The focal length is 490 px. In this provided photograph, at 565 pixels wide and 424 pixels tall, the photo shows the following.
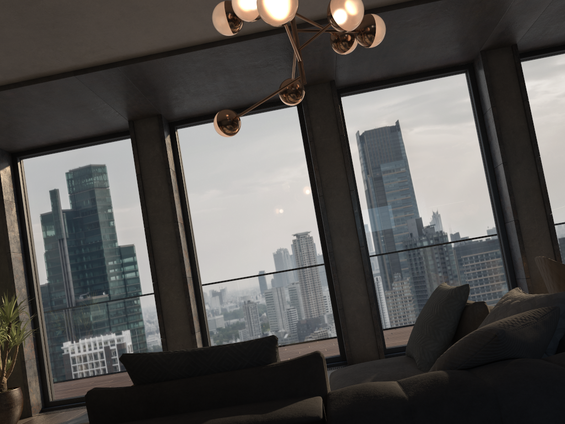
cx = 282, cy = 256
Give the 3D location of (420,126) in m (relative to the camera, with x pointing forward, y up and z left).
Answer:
(5.39, 1.44, -1.53)

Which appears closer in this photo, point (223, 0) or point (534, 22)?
point (223, 0)

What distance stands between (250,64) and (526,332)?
150 inches

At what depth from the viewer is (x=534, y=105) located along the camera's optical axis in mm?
5300

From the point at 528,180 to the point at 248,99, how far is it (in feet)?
10.1

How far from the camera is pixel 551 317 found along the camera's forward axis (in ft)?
5.40

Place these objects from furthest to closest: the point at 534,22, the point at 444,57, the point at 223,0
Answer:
the point at 444,57
the point at 534,22
the point at 223,0

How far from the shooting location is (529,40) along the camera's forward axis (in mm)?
5033

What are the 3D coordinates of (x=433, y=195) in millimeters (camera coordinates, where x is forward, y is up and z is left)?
(5337, 674, -1659)

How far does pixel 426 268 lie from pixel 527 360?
13.4 ft

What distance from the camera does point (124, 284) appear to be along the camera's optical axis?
18.3 feet

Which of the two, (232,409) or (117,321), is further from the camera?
(117,321)

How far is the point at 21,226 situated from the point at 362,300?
13.1 feet

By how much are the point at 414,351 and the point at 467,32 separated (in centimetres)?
345

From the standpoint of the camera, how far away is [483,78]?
5122mm

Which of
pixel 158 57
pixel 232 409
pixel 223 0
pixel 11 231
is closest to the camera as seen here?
pixel 232 409

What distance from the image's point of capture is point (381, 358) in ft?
16.4

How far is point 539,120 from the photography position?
17.3ft

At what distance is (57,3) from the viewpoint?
329 cm

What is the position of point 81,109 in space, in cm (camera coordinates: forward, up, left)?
(486, 147, 201)

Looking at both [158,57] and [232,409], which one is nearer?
[232,409]

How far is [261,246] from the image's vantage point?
17.9ft

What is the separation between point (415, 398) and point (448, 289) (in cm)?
150
